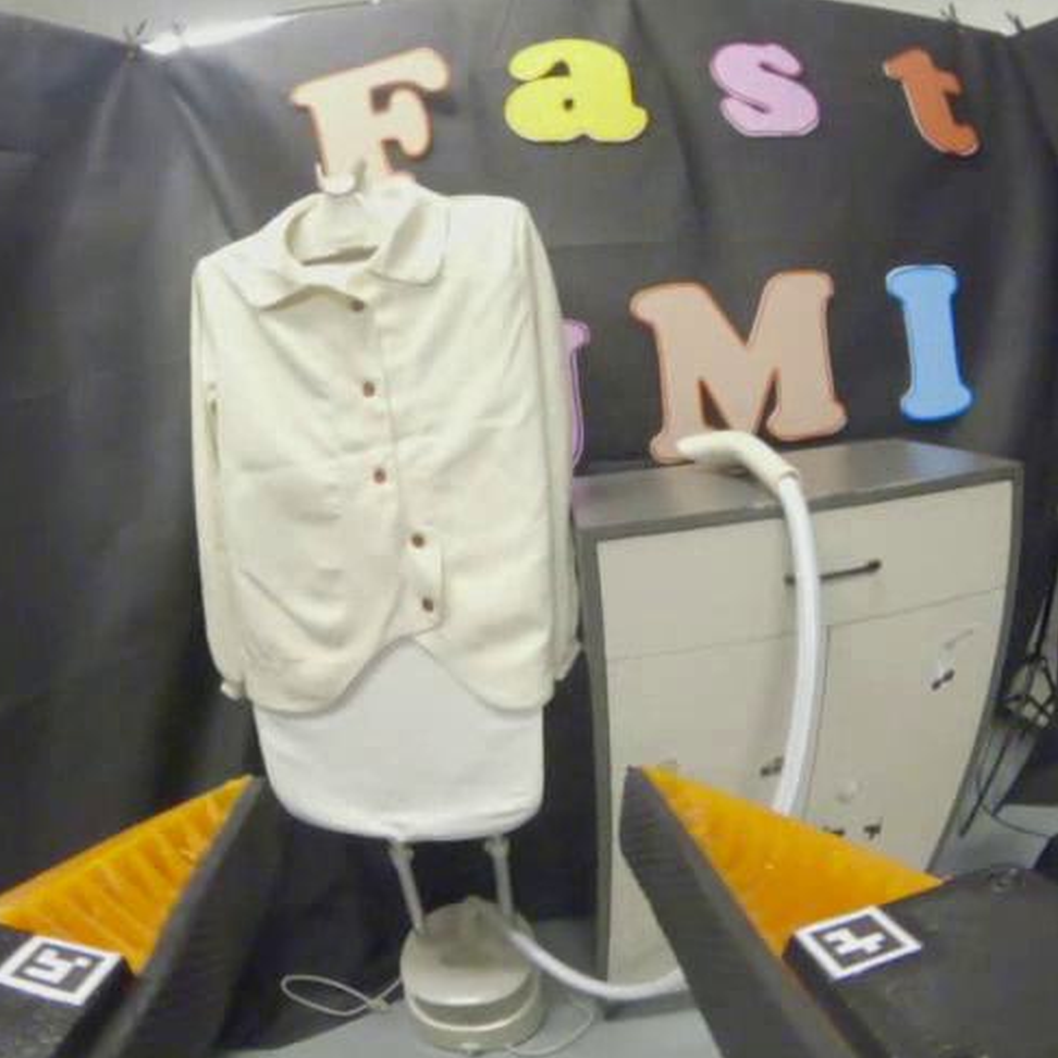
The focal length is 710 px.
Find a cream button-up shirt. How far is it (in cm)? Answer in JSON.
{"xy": [379, 366], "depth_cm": 73.5}
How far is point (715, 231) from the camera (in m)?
1.014
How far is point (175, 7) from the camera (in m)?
0.978
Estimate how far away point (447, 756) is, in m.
0.757
